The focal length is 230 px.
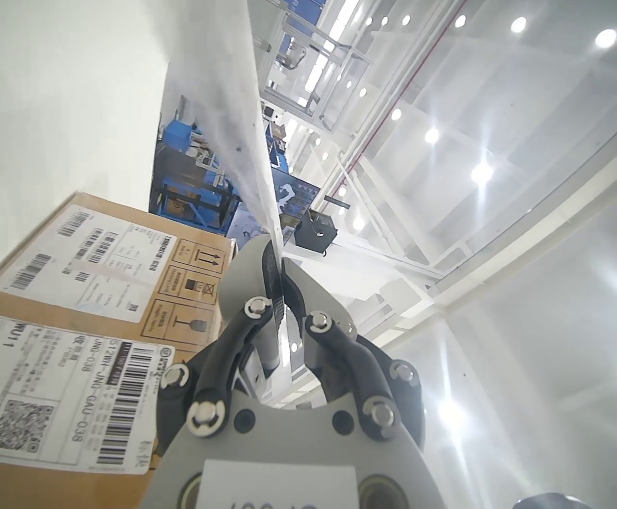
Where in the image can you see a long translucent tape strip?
(242, 120)

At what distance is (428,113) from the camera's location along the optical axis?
14.880ft

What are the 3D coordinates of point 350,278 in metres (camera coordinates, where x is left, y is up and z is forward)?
(-1.184, -0.428, 4.946)

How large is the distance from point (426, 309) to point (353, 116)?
4.916 metres

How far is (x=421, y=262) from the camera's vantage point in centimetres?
482.4

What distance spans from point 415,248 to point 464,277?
106.1 centimetres

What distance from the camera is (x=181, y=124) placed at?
302.7 centimetres

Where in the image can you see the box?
(111, 271)

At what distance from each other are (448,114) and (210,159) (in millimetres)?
4475

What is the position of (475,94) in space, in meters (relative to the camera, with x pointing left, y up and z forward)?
(-3.181, 2.889, 3.788)

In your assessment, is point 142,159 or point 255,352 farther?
point 142,159

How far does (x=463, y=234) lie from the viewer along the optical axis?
426.2 cm

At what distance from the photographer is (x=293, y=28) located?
3256mm

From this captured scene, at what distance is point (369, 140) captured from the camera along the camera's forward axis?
18.410ft

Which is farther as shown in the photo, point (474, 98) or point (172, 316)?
point (474, 98)

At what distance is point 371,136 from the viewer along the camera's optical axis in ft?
18.160

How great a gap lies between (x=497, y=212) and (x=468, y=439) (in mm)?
4018

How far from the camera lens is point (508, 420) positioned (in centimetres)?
341.2

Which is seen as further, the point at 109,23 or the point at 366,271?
the point at 366,271
